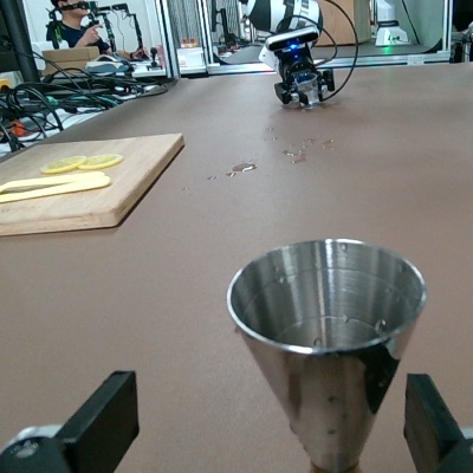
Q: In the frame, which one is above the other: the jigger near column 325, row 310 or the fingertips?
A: The jigger near column 325, row 310 appears above the fingertips in the frame.
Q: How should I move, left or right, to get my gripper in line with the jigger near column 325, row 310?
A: Confirmed: right.
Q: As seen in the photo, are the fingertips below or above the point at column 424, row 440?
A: The fingertips appear above the point at column 424, row 440 in the photo.
